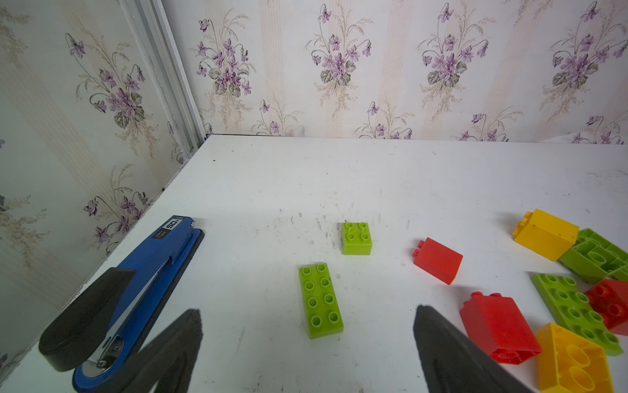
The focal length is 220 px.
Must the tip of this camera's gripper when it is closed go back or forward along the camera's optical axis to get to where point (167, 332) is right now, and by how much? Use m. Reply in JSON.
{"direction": "back", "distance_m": 0.017}

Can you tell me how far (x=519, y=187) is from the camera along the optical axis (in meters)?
0.342

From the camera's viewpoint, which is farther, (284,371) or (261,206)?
(261,206)

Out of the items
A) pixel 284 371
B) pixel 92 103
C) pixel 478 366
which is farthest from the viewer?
pixel 92 103

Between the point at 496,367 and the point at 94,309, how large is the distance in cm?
24.9

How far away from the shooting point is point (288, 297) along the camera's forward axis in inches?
8.95

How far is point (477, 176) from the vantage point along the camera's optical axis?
0.365 m

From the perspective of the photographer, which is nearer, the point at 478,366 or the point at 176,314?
the point at 478,366

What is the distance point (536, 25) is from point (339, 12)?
0.345m

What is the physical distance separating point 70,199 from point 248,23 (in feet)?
1.264

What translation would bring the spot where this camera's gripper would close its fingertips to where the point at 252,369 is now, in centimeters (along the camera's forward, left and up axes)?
(9.0, 4.7, -8.6)

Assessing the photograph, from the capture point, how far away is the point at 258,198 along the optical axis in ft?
1.113

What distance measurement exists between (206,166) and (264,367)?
325mm

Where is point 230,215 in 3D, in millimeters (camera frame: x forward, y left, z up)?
(315, 113, -28)

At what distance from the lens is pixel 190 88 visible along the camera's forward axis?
48.2cm

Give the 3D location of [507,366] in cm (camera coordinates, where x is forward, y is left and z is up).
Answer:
(18.2, -16.4, -13.3)

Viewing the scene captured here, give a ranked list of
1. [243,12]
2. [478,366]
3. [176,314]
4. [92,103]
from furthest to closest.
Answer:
[243,12]
[92,103]
[176,314]
[478,366]

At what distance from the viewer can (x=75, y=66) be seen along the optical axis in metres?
0.288

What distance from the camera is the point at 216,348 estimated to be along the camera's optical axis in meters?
0.196

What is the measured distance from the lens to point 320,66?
43.9 cm

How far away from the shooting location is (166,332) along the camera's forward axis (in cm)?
7.7

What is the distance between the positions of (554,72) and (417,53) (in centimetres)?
26.2

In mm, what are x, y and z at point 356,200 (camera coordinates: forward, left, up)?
(331, -70, -10)

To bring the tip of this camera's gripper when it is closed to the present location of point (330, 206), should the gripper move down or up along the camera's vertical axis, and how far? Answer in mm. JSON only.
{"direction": "up", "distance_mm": 34}

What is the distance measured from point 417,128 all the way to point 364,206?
0.891 ft

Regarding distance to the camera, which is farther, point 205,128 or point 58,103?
point 205,128

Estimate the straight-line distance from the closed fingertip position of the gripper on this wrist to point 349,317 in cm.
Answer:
13.8
